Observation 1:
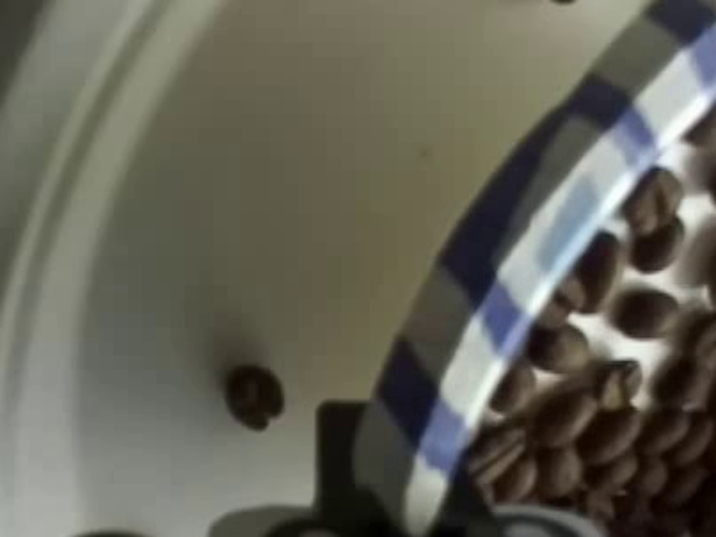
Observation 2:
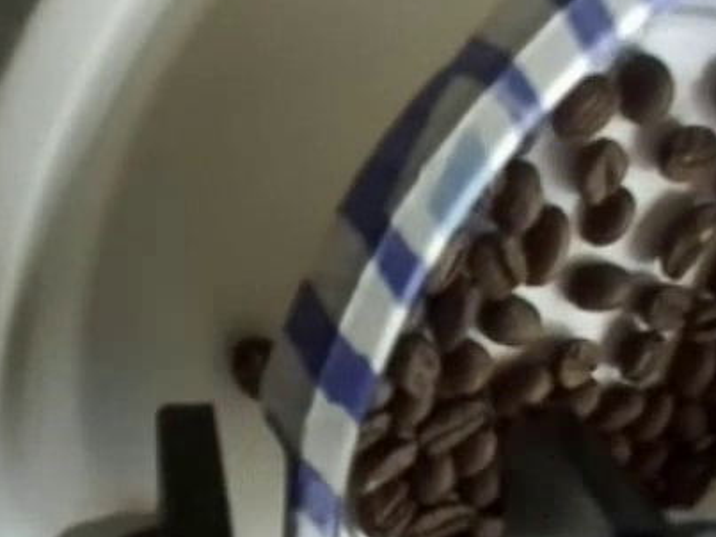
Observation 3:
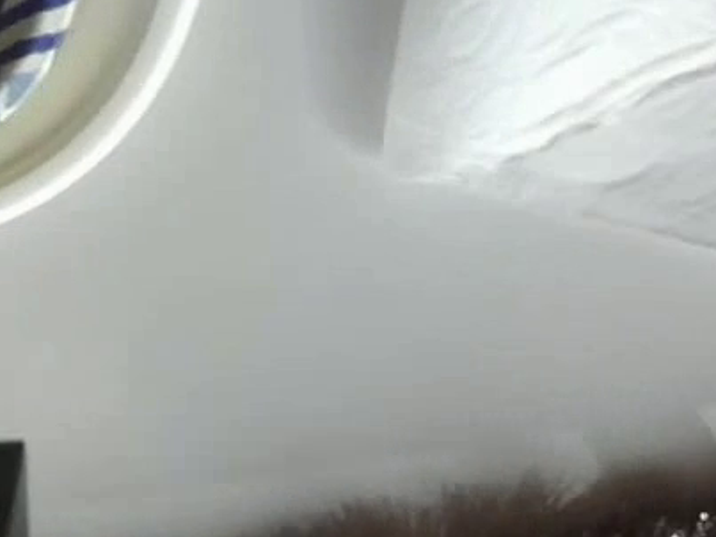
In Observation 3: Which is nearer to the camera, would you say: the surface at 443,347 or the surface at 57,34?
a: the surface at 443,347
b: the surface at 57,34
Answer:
b
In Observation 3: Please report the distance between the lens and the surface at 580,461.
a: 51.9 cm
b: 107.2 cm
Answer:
a
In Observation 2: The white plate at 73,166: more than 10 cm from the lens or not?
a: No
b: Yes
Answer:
b
